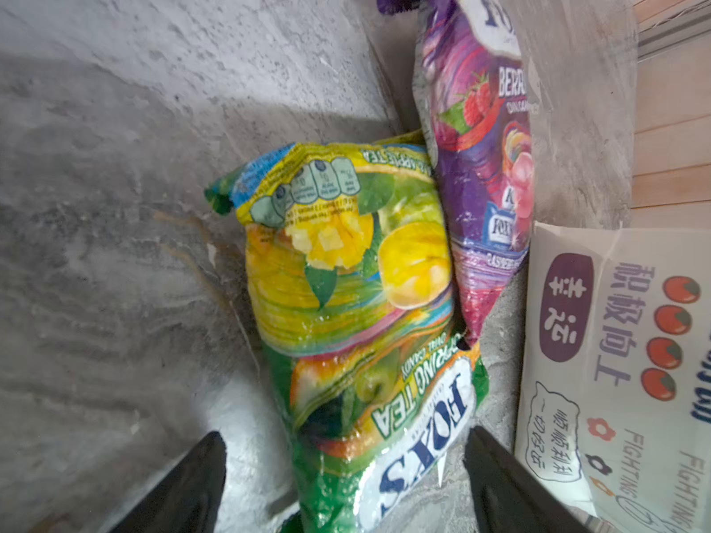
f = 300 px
Operator: Is the purple pouch at (481, 161) nearer to the camera than the yellow-green pouch at (342, 259), or the other way round?
Robot: the yellow-green pouch
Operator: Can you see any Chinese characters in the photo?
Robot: Yes, on the white item.
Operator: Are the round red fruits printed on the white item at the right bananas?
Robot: No, the round red fruits printed there look like tomatoes.
Operator: Judging from the image, how far is the purple pouch at (481, 161) from the yellow-green pouch at (342, 259)? Answer in cm. Round it.
Robot: 7 cm
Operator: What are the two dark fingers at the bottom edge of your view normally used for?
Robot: Gripping objects
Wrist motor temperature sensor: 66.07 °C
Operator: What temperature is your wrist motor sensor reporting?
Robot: My wrist motor sensor reads 66.07 °C.
